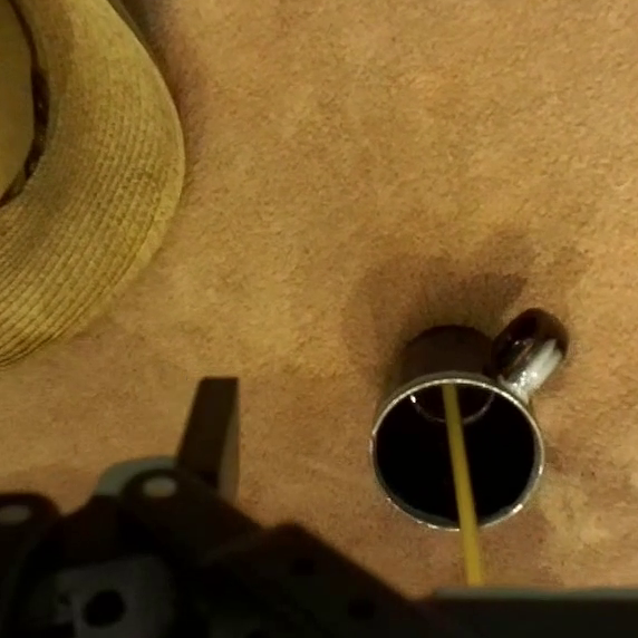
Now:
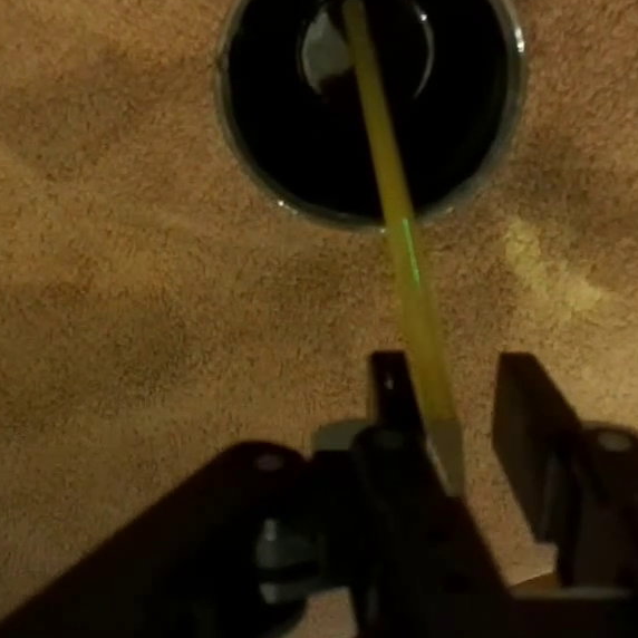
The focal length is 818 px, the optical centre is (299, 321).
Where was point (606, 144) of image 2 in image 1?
[607, 445]
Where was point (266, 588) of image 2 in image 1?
on the gripper
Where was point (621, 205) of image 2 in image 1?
[618, 481]
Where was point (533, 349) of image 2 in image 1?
[556, 566]
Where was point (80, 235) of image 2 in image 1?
[256, 470]
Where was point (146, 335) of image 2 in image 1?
hidden
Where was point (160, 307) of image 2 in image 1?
[304, 518]
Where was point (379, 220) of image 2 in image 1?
[457, 523]
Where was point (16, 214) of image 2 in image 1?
hidden
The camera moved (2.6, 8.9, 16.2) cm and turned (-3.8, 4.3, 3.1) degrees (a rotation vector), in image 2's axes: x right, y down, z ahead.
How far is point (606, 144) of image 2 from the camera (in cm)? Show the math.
Same point in image 1: (607, 445)
Lens distortion: small
With the camera's turn undone = (607, 445) rotated by (3.8, -4.3, -3.1) degrees = (541, 373)
Disparity in y = 373 - 144 = 229 px
Pixels from centre = 373 - 321 = 52 px
Depth = (focal length * move down - pixels from centre * move ahead) / disparity = (818 * 8.9 - 52 * 16.2) / 229 = (7280.2 - 842.4) / 229 = 6437.8 / 229 = 28.1 cm
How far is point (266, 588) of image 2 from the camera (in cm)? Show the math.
Same point in image 1: it moves with the camera, so can't triangulate
Depth by eye ~ 12.1 cm
